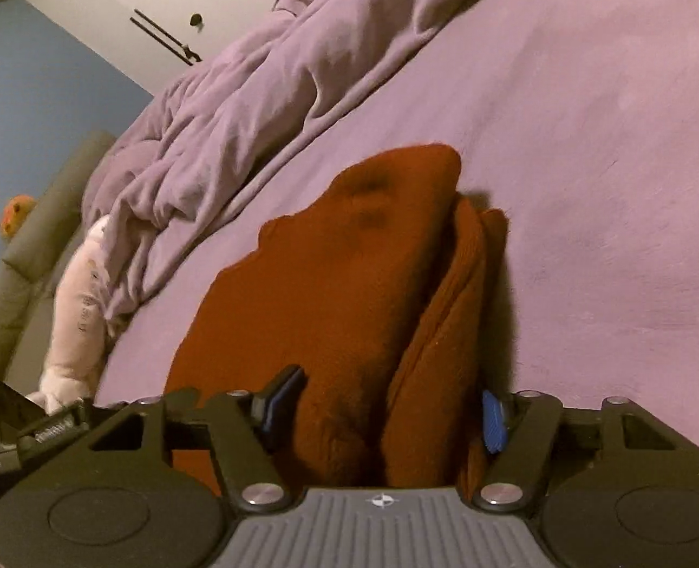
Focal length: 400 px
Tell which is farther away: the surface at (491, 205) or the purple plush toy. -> not in the image
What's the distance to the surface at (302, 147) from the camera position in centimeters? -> 48.7 cm
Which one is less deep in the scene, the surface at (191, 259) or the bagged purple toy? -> bagged purple toy not found
